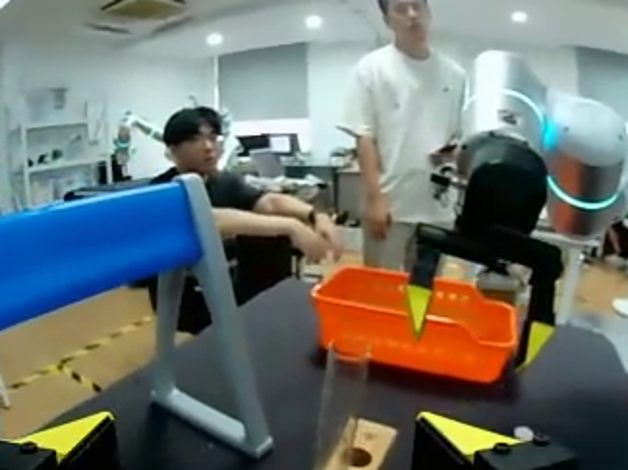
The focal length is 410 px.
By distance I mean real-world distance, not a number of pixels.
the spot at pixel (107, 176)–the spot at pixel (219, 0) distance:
2.54m.
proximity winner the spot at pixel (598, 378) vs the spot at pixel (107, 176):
The spot at pixel (598, 378).
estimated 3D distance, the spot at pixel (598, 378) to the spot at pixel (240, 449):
0.52m.
